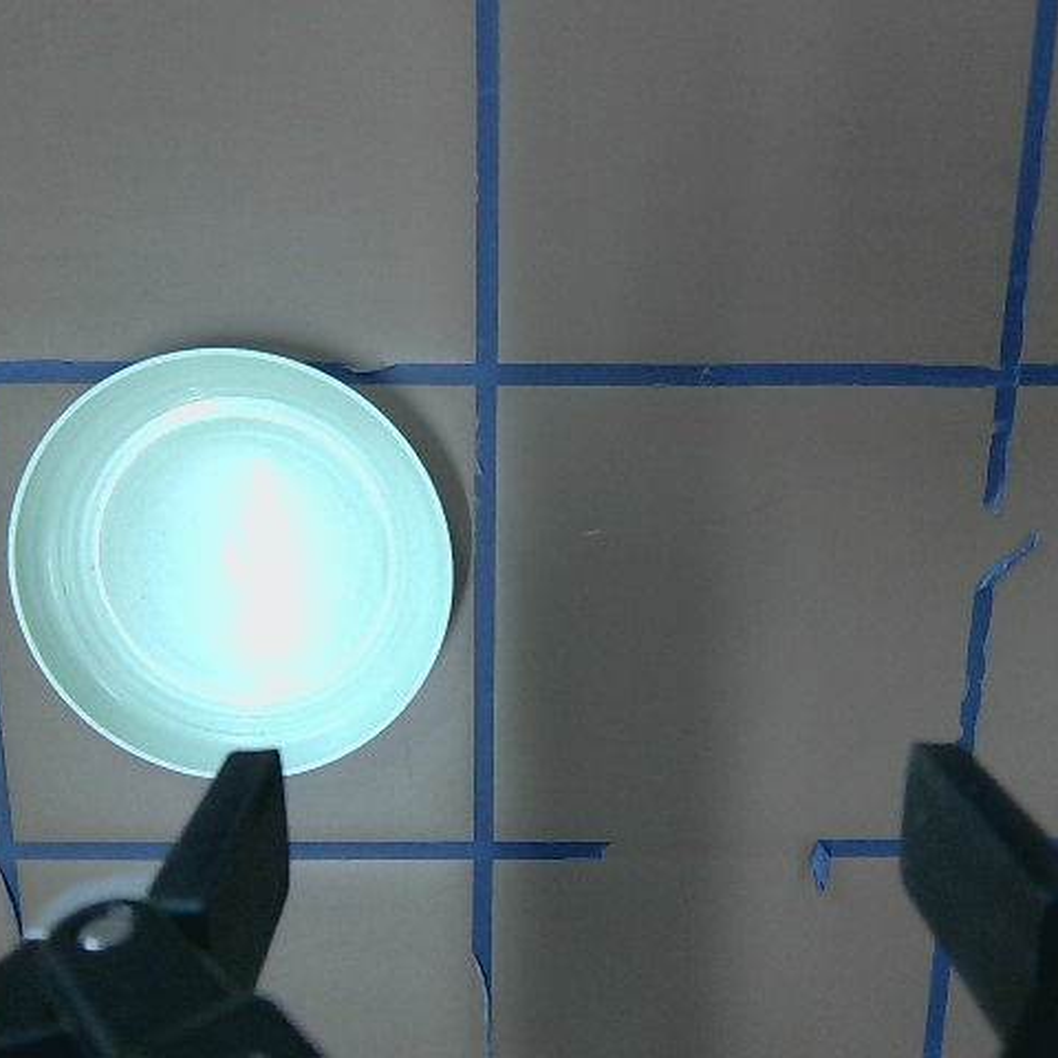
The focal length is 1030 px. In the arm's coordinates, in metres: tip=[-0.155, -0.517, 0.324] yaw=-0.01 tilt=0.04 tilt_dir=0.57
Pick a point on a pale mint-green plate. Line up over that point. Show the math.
Pale mint-green plate: at (232, 545)
Spot straight below the gripper: (533, 483)
Gap right in the image ≈ -0.138 m
Gap up in the image ≈ -0.025 m
Image right, in the arm's axes = (cos(yaw), sin(yaw)) = (cos(-0.01), sin(-0.01)) = (1.000, -0.010)
Image up, in the arm's axes = (-sin(yaw), cos(yaw)) = (0.010, 1.000)
Move = gap right · image right + gap up · image up = -0.138 · (1.000, -0.010) + (-0.025) · (0.010, 1.000) = (-0.138, -0.024) m
Target = tip + move = (-0.155, -0.517) + (-0.138, -0.024) = (-0.293, -0.541) m
Length of the move = √((-0.138)² + (-0.024)²) = 0.140 m
Lined up already (within 0.02 m)? 0.140 ≥ 0.02, so no
